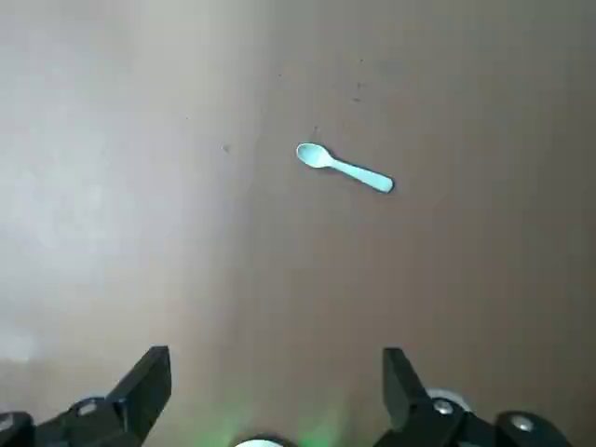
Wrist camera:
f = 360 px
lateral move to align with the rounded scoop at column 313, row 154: 1.1 inches to the right.
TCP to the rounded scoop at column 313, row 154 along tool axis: 16.3 inches.
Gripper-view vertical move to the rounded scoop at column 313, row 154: Up.
